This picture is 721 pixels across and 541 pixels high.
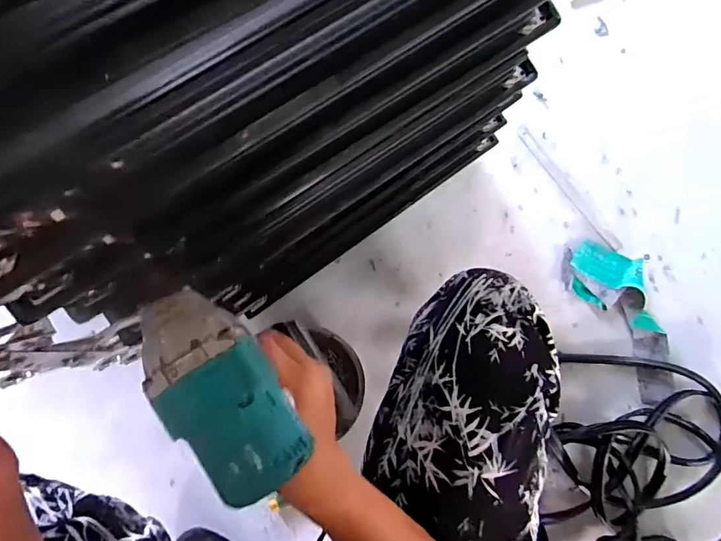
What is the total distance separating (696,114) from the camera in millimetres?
956

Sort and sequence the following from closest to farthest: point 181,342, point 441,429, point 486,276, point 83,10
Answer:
point 83,10 < point 181,342 < point 441,429 < point 486,276

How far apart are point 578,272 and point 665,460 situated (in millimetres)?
331

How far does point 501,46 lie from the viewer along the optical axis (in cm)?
40.7

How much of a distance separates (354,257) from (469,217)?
211 millimetres

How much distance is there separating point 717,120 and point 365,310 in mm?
821

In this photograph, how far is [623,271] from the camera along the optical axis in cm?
75.3

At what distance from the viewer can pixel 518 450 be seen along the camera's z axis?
1.465ft

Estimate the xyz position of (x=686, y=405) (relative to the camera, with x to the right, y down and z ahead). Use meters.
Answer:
(0.554, 0.229, 0.737)

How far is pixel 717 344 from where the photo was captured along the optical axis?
29.33 inches

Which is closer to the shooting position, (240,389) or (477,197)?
(240,389)

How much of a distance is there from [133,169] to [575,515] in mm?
783

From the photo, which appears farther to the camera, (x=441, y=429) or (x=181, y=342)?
(x=441, y=429)

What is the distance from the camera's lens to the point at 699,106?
95.4 centimetres

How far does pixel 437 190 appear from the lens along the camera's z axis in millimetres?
788

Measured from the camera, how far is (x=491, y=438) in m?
0.439

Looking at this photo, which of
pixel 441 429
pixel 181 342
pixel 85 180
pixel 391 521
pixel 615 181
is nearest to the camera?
pixel 85 180

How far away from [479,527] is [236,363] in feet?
1.039

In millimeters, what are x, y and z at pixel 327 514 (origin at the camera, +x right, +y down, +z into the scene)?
(-23, 177, 337)

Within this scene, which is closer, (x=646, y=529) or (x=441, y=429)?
(x=441, y=429)

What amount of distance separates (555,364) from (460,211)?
0.363 meters

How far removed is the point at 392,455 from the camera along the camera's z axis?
477 mm

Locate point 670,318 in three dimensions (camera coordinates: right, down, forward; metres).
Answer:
(0.563, 0.088, 0.791)
